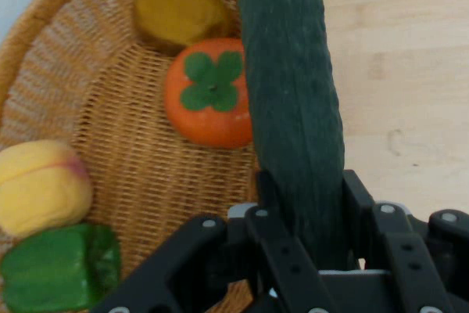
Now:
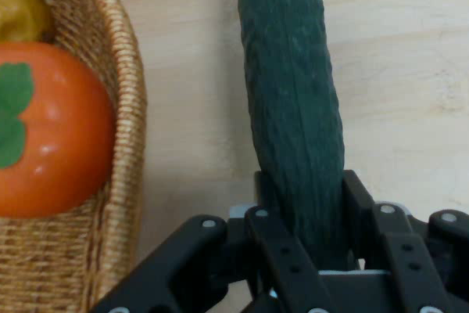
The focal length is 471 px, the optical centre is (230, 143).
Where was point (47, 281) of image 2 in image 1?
[224, 192]
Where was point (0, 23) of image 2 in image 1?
[208, 26]
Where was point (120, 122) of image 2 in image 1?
hidden
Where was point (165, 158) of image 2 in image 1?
hidden
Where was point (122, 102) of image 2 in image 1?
hidden
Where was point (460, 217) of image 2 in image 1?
on the gripper
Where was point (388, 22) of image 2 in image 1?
out of view
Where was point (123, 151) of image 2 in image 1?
hidden
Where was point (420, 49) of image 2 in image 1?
out of view
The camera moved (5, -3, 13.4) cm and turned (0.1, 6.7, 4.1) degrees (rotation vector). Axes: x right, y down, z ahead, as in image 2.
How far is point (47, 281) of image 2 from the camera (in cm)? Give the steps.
In image 1: (224, 192)
Lens distortion: small
Corrected for the turn = (224, 192) rotated by (-0.1, -6.7, -4.1) degrees = (172, 196)
Shift in x = 172 - 47 = 125 px
Pixels from centre = 172 - 230 = -58 px
Depth = (focal length * move right - pixels from centre * move ahead) / shift = (471 * 5 - (-58) * 13.4) / 125 = (2355 - (-777.2)) / 125 = 3132.2 / 125 = 25.1 cm
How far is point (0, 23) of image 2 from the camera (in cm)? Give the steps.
In image 1: (208, 26)
Lens distortion: small
Corrected for the turn = (208, 26) rotated by (-0.1, -6.7, -4.1) degrees = (144, 29)
Shift in x = 144 - 0 = 144 px
Pixels from centre = 144 - 230 = -86 px
Depth = (focal length * move right - pixels from centre * move ahead) / shift = (471 * 5 - (-86) * 13.4) / 144 = (2355 - (-1152.4)) / 144 = 3507.4 / 144 = 24.4 cm
